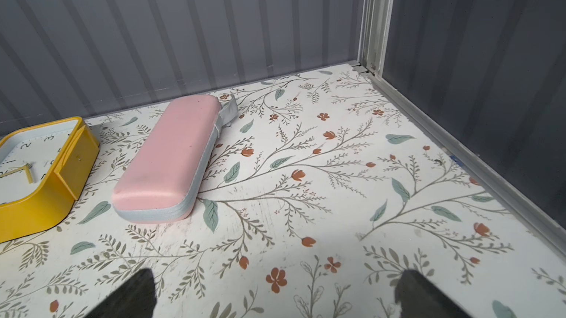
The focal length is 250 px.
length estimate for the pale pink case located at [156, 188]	17.1 cm
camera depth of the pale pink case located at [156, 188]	22.8 cm
